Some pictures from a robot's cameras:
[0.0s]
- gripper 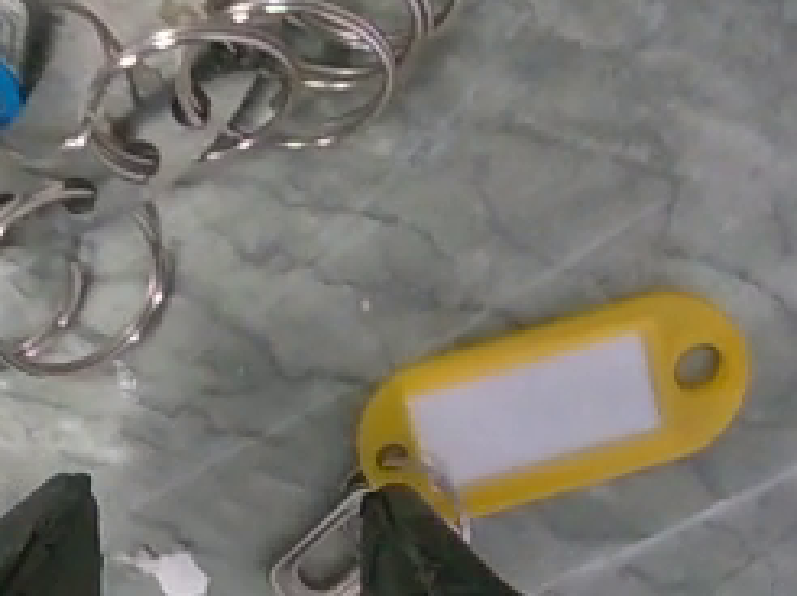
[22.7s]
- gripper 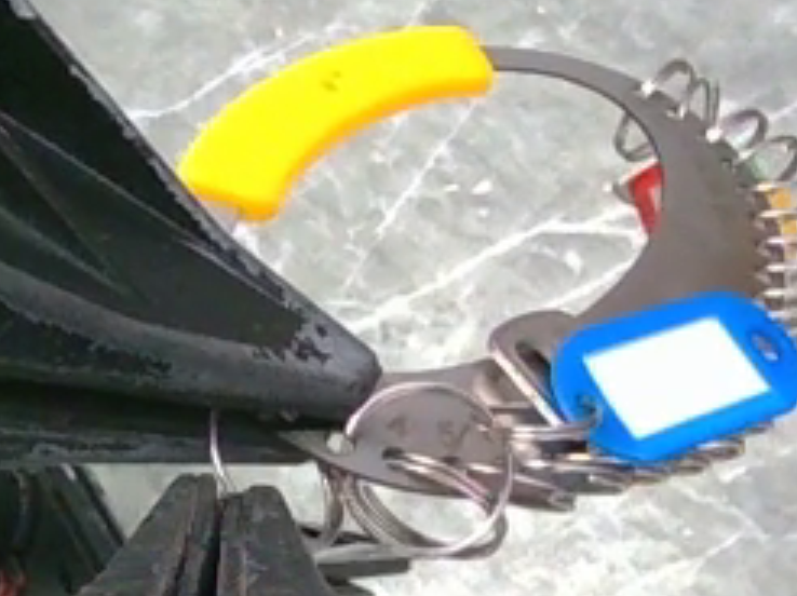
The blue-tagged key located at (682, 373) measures 0.9 inches across.
